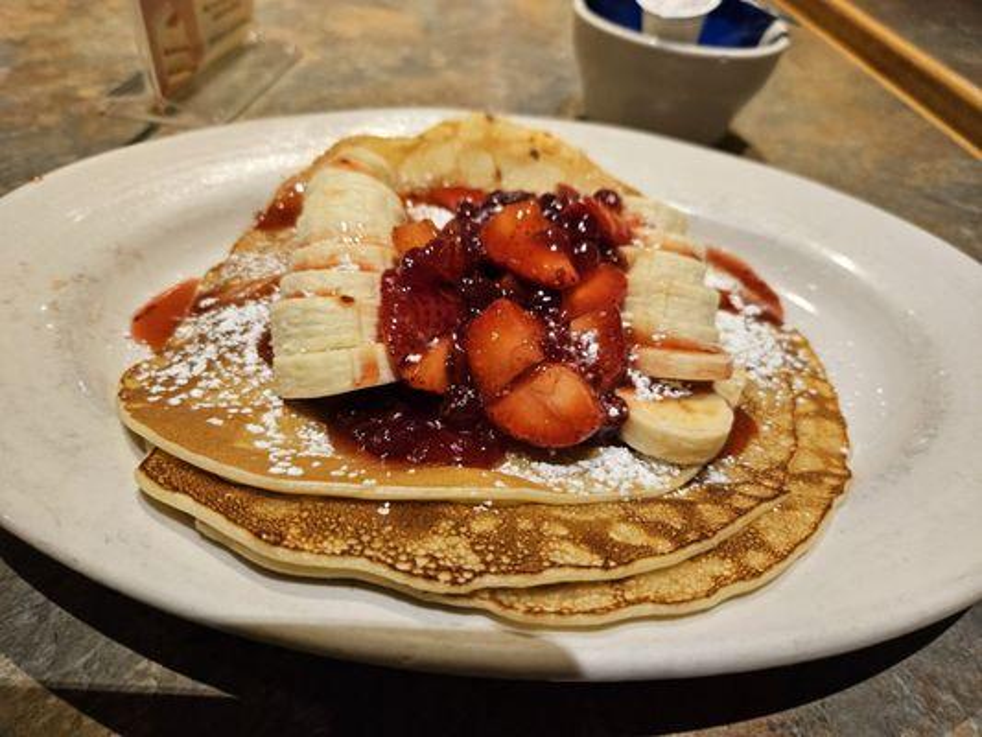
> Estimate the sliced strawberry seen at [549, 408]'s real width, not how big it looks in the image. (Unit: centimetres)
3.0
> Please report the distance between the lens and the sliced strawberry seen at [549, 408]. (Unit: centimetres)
34.7
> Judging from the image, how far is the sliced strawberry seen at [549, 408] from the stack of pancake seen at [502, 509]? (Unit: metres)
0.030
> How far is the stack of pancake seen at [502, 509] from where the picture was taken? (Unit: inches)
13.5
